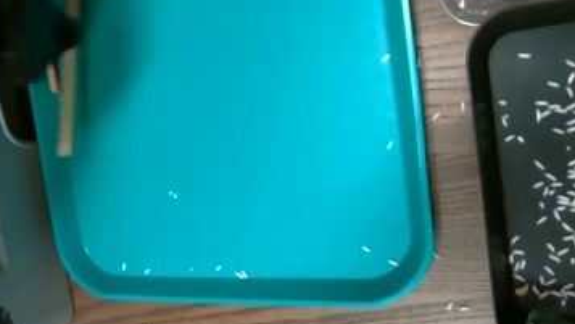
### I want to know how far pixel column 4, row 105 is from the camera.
40.9 cm

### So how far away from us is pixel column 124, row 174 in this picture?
40.8 cm

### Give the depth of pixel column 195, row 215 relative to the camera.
39.0 cm

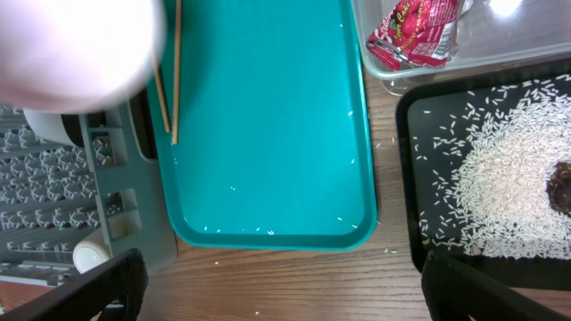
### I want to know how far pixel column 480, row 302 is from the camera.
6.8 cm

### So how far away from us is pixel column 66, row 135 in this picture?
35.8 cm

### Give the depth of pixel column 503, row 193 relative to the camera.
27.2 cm

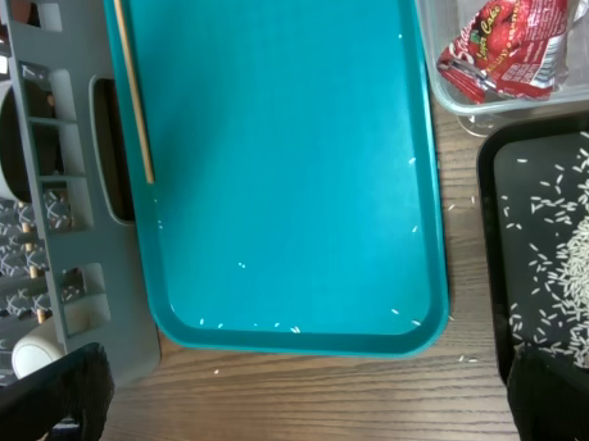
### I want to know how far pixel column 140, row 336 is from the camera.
44.7 cm

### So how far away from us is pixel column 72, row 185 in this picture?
40.3 cm

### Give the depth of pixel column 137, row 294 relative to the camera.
44.8 cm

